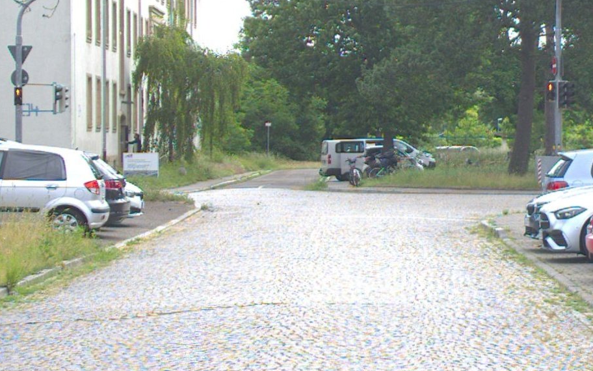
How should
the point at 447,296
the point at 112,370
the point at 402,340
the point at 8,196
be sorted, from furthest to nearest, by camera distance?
the point at 8,196, the point at 447,296, the point at 402,340, the point at 112,370

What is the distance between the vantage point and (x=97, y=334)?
1821cm

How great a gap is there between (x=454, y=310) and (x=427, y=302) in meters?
0.99

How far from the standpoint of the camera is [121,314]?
2030cm

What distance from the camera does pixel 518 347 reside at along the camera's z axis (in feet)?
55.8

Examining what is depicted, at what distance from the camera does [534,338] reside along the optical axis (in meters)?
18.0

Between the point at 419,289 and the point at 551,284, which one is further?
the point at 551,284

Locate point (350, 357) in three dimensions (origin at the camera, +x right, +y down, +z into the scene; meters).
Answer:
(0.38, 1.23, 16.01)

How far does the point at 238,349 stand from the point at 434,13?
61.0 m

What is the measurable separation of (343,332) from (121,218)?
16.5 m

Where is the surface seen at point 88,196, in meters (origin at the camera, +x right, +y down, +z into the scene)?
(-3.15, 0.17, 34.01)

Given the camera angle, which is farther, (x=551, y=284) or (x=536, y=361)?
(x=551, y=284)

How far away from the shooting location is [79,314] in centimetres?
2062

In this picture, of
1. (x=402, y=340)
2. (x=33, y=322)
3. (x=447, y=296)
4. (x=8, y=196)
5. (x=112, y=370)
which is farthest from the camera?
(x=8, y=196)

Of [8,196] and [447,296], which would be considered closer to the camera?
[447,296]

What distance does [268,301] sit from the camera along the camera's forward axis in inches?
848

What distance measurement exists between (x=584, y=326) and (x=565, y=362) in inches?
142

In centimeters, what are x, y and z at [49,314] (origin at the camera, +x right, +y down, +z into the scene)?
(-227, 117, 2056)

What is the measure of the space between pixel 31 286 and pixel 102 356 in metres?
7.73

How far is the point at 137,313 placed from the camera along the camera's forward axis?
66.6 feet

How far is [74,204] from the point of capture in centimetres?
3399

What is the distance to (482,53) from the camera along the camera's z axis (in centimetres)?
7522

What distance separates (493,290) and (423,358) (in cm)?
732
